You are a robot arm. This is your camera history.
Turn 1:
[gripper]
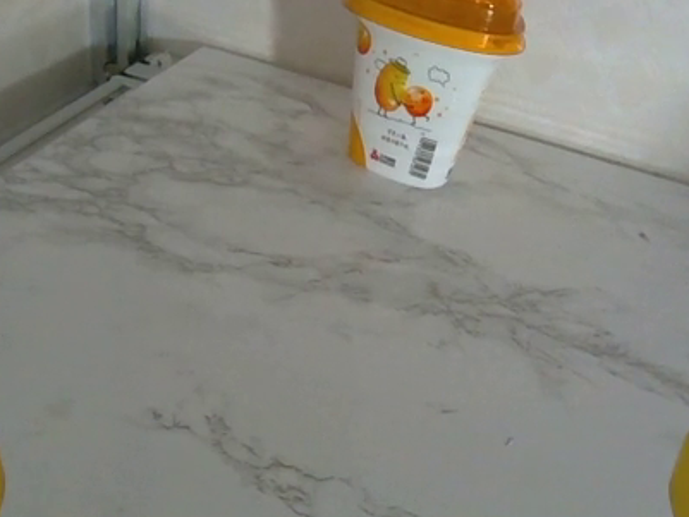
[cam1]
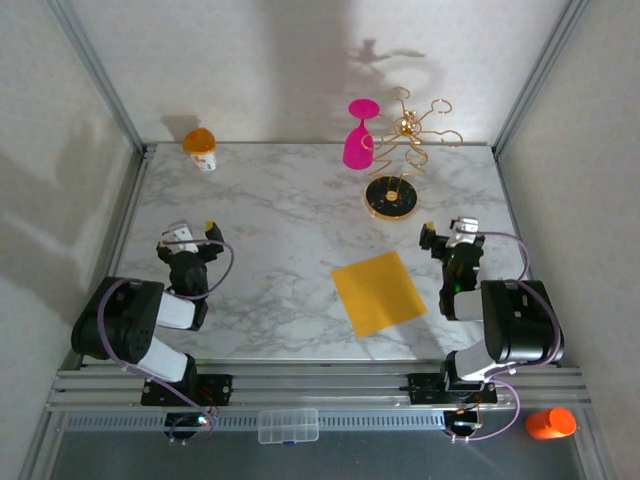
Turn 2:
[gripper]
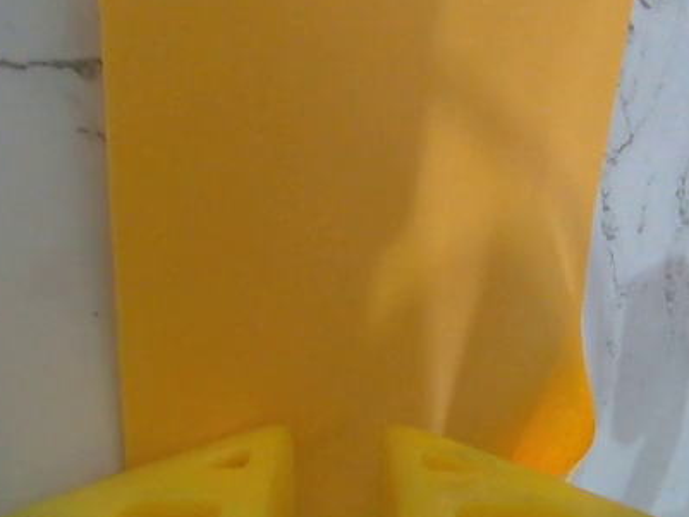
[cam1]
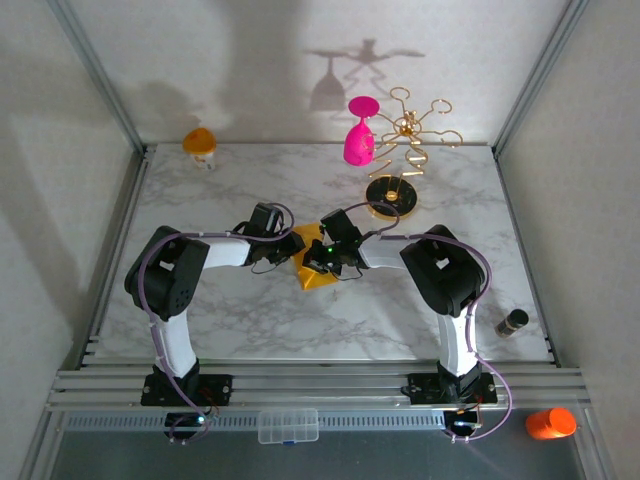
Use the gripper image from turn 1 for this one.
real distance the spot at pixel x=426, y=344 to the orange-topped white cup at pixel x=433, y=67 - 14.3cm
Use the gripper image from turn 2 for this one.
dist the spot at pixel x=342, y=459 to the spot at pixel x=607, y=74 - 8.4cm
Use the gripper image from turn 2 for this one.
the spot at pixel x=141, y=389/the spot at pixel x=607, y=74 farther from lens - the spot at pixel x=607, y=74
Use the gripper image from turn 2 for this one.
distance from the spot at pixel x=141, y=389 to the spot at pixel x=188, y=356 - 0.6cm
